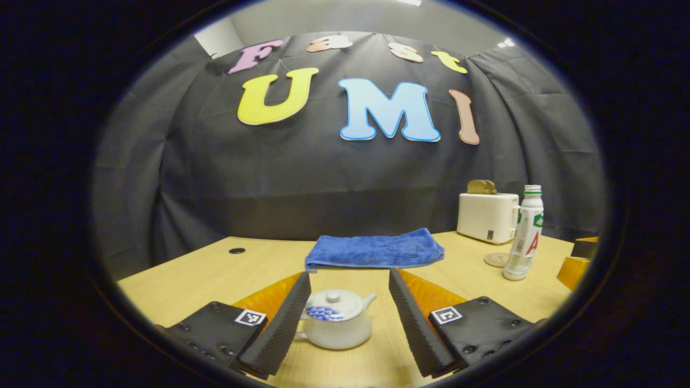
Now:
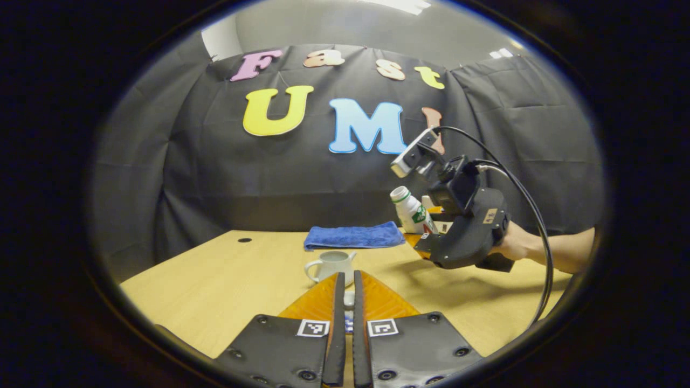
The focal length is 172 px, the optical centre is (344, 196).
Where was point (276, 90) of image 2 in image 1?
[275, 76]
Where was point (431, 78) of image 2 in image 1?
[451, 63]
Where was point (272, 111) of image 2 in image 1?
[270, 97]
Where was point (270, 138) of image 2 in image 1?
[268, 126]
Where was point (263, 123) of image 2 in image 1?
[260, 110]
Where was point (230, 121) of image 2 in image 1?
[225, 113]
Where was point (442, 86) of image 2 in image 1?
[464, 70]
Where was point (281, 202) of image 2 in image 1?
[282, 205]
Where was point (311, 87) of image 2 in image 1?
[316, 69]
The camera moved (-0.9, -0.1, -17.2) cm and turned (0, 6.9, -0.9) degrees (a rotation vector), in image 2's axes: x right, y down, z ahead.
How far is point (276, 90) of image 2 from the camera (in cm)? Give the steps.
In image 1: (275, 76)
Lens distortion: too large to triangulate
Depth by eye ≈ 68.4 cm
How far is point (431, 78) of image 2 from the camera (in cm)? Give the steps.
In image 1: (451, 63)
Lens distortion: too large to triangulate
Depth by eye ≈ 80.2 cm
